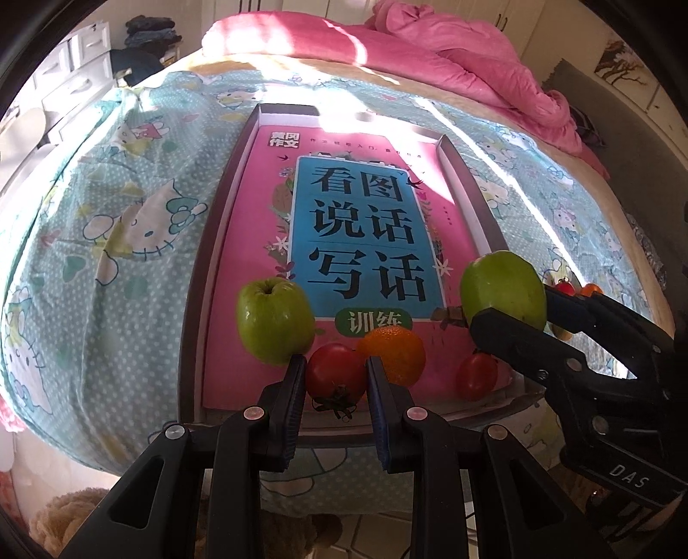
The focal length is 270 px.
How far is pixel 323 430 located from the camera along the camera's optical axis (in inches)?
5.35

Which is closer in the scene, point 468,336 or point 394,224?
point 468,336

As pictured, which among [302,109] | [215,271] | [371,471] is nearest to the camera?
[371,471]

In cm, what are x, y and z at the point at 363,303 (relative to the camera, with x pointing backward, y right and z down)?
(-17.1, 1.6, 0.6)

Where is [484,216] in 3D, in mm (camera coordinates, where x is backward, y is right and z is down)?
(-211, 134, -72)

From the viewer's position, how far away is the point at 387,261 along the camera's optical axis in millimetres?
189

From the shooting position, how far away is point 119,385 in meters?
0.114

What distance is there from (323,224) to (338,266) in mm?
38

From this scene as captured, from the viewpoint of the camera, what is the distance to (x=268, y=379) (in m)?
0.140

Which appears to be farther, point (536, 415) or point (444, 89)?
point (444, 89)

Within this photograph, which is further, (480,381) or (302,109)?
(302,109)

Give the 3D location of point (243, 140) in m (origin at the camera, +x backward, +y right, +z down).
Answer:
(-0.199, -0.086, -0.139)

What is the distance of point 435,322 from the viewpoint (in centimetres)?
17.5

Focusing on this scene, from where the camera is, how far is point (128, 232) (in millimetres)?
157

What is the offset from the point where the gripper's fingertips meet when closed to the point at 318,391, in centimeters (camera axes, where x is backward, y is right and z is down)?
(2.4, -0.8, 0.6)

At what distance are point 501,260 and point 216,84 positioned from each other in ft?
1.606

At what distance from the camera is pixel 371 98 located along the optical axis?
0.360 m

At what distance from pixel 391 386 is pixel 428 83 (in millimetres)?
794

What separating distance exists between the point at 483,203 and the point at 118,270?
0.310 m

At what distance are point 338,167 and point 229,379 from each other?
0.203 metres

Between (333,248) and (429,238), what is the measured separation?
0.084 metres

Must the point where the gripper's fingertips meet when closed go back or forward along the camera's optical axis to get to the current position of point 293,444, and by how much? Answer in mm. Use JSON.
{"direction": "back", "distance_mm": 54}

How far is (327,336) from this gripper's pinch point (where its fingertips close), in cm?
3.0

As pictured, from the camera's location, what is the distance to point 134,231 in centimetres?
15.8

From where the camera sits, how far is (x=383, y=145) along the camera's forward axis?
26.2 centimetres

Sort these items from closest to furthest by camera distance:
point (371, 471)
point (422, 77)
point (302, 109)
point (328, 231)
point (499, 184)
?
point (371, 471) → point (328, 231) → point (302, 109) → point (499, 184) → point (422, 77)

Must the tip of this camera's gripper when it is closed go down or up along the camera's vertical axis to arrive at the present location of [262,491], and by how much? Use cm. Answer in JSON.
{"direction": "down", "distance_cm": 8.3}
